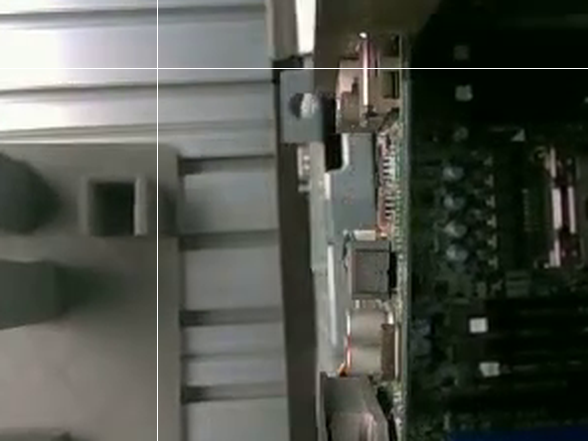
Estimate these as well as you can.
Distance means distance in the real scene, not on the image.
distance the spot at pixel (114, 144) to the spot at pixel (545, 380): 0.25 m
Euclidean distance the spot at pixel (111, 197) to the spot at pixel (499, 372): 0.21 m
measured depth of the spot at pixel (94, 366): 0.40 m
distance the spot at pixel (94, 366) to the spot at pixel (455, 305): 0.19 m
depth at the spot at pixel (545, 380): 0.39 m
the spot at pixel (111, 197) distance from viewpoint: 0.38 m
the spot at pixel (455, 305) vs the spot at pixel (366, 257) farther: the spot at pixel (455, 305)
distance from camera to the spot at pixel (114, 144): 0.41 m
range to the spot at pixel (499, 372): 0.38 m
